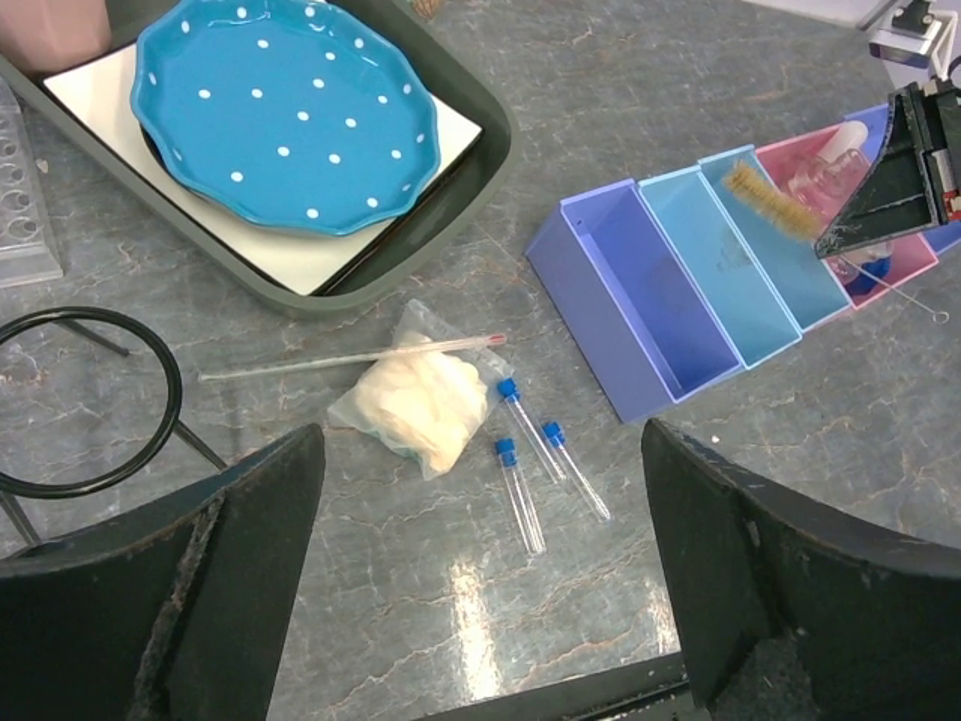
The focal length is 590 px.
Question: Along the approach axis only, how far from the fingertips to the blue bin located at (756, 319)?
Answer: Approx. 261mm

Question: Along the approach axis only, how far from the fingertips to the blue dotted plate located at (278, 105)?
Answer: Approx. 310mm

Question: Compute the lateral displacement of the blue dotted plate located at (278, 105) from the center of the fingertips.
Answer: Left 142mm

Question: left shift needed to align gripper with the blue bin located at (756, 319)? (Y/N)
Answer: N

